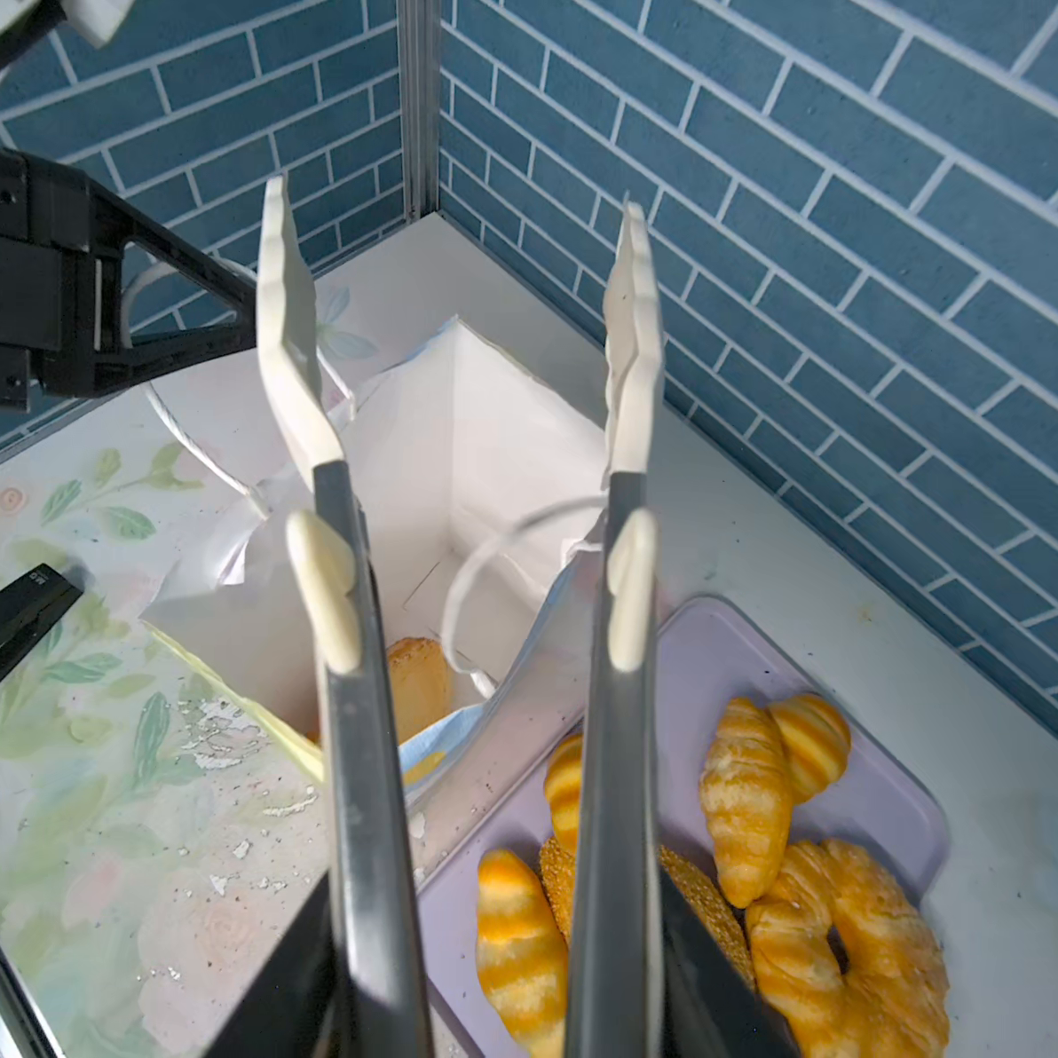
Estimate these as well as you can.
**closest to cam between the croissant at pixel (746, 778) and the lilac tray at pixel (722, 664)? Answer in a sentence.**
Looking at the croissant at pixel (746, 778) and the lilac tray at pixel (722, 664), the camera sits closer to the croissant.

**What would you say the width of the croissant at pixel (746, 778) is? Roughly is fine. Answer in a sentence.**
Measured across, the croissant at pixel (746, 778) comes to 6 centimeters.

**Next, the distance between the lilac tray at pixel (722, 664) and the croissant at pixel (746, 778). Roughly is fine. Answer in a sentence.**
The lilac tray at pixel (722, 664) and the croissant at pixel (746, 778) are 12 centimeters apart.

